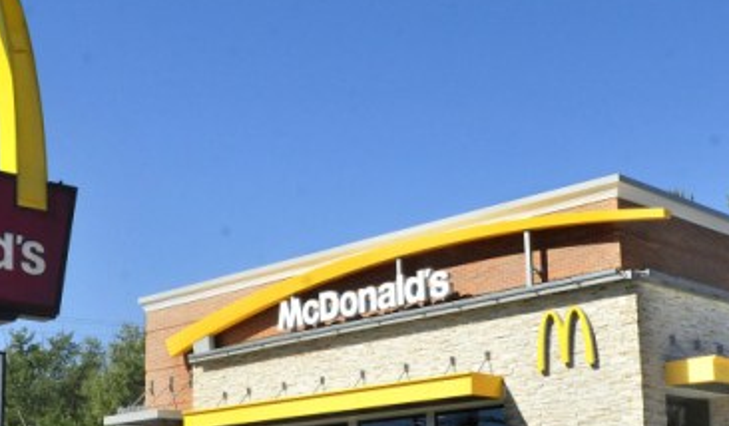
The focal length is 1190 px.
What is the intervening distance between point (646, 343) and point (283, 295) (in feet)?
36.3

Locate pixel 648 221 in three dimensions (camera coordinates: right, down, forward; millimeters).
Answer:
(5989, 195, 25161)

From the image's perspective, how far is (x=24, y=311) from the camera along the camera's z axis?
15.3 m

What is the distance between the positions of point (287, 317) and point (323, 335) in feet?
5.57

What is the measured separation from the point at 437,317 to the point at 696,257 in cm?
591

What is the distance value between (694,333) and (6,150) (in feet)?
49.5

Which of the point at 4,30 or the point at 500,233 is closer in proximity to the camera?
the point at 4,30

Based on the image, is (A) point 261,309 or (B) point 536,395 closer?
(B) point 536,395

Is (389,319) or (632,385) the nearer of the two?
(632,385)

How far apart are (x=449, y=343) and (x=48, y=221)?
13.0 m

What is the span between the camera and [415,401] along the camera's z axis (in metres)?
25.5

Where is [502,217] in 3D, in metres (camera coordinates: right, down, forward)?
(3.17, 0.12, 27.29)

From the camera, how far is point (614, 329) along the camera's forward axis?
23543 millimetres

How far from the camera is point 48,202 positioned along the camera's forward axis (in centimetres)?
1567

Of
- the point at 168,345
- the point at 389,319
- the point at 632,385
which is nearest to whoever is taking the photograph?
the point at 632,385

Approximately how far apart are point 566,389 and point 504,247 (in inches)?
153

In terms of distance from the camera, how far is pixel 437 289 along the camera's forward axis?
27537 mm

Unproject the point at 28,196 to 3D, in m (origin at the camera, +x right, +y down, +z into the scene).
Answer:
(-4.33, -0.21, 15.50)

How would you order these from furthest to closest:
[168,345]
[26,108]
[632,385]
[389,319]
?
[168,345] → [389,319] → [632,385] → [26,108]

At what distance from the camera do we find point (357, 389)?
1064 inches

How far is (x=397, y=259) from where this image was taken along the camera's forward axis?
28.9 metres

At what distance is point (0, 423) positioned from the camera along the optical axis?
563 inches

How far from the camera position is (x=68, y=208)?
15.9 m
